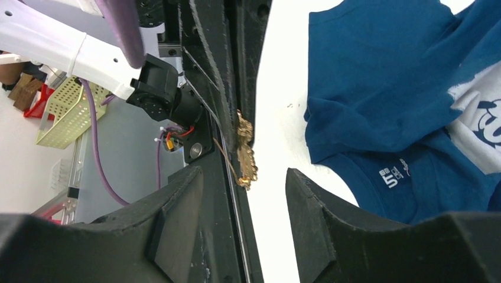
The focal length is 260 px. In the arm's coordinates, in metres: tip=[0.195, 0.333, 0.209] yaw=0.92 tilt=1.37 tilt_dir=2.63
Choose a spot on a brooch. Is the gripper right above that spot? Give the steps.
Brooch: pixel (244, 150)
Going straight down, the gripper lands at: (243, 172)
Offset right in the image ≈ 0.006 m
Offset up in the image ≈ 0.009 m
Image right, in the arm's axes = (cos(yaw), sin(yaw)) = (cos(0.92), sin(0.92)) = (0.606, 0.796)
Image up, in the arm's axes = (-sin(yaw), cos(yaw)) = (-0.796, 0.606)
Move = offset right × image right + offset up × image up = 0.006 × (0.606, 0.796) + 0.009 × (-0.796, 0.606) = (-0.004, 0.010) m
Goal = tip + move = (0.195, 0.333) + (-0.004, 0.010) = (0.191, 0.343) m
Distance to move = √((-0.004)² + 0.010²) = 0.011 m
Lined up (within 0.02 m)? 0.011 < 0.02, so yes
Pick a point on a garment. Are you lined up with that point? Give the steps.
Garment: pixel (384, 88)
Going straight down, the gripper lands at: (243, 172)
Offset right in the image ≈ 0.079 m
Offset up in the image ≈ 0.148 m
Image right, in the arm's axes = (cos(yaw), sin(yaw)) = (cos(0.92), sin(0.92)) = (0.606, 0.796)
Image up, in the arm's axes = (-sin(yaw), cos(yaw)) = (-0.796, 0.606)
Move = offset right × image right + offset up × image up = 0.079 × (0.606, 0.796) + 0.148 × (-0.796, 0.606) = (-0.070, 0.153) m
Goal = tip + move = (0.195, 0.333) + (-0.070, 0.153) = (0.125, 0.486) m
Distance to move = √((-0.070)² + 0.153²) = 0.168 m
Lined up (within 0.02 m)? 0.168 ≥ 0.02, so no
